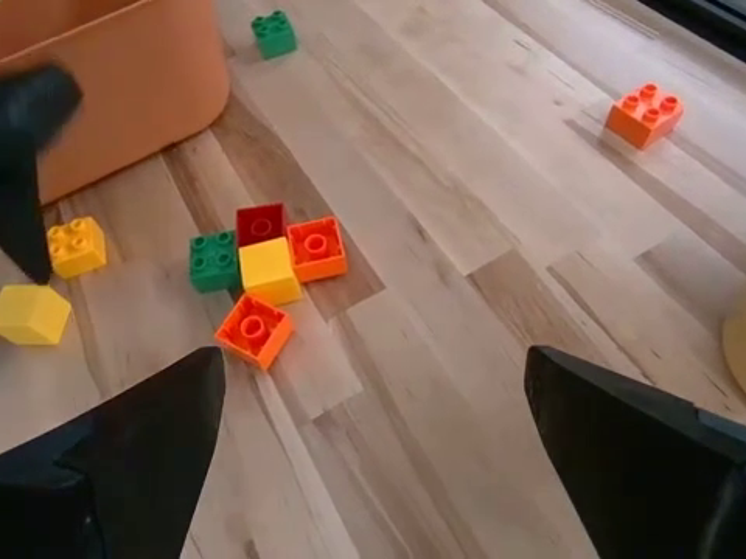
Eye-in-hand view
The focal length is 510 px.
Input: Suppose a gust pushed the small yellow brick at (76,239) rightward in the camera's view. Would that bring it nearer to the green block at (215,270) side to side?
Output: yes
Input: Which way would a fan aimed from the small yellow brick at (76,239) at the green block at (215,270) push the air, left or right as seen by the camera?
Output: right
Input: Taking the yellow block at (28,317) as zero, is the gripper's sideways error toward the camera's right or left?
Output: right
Input: As a shutter curtain closes across the frame starting from the left, which is hidden last, the yellow block at (28,317) or the orange brick at (645,114)?
Output: the orange brick
